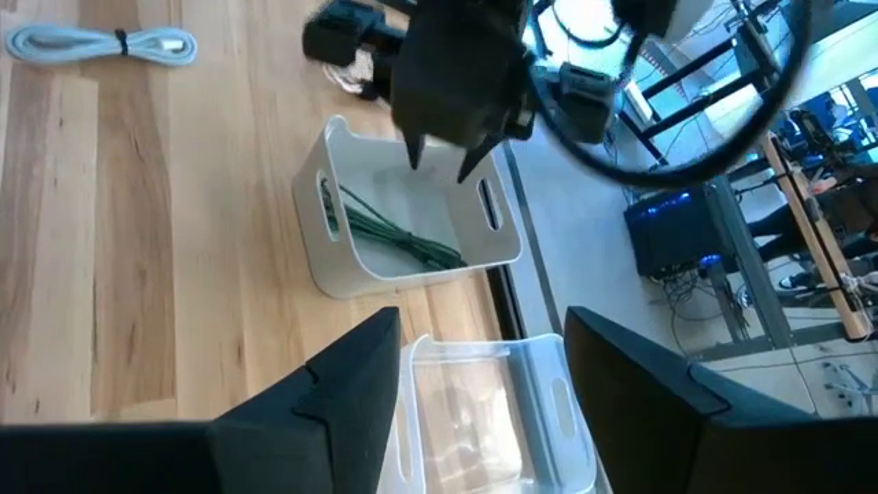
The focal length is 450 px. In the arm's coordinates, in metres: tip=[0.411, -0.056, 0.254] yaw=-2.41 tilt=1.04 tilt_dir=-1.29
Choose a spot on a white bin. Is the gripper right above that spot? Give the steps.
White bin: pixel (436, 207)
Spot straight below the gripper: (222, 436)
Offset right in the picture ≈ 0.165 m
Offset up in the picture ≈ 0.252 m
Picture right, in the arm's axes = (cos(yaw), sin(yaw)) = (cos(-2.41), sin(-2.41)) = (-0.744, -0.668)
Picture up, in the arm's axes = (-sin(yaw), cos(yaw)) = (0.668, -0.744)
Move = offset right * picture right + offset up * picture up = 0.165 * (-0.744, -0.668) + 0.252 * (0.668, -0.744) = (0.046, -0.298) m
Target = tip + move = (0.411, -0.056) + (0.046, -0.298) = (0.457, -0.354) m
Length of the move = sqrt(0.046^2 + (-0.298)^2) = 0.302 m
Lined up (within 0.02 m)? 0.302 >= 0.02, so no
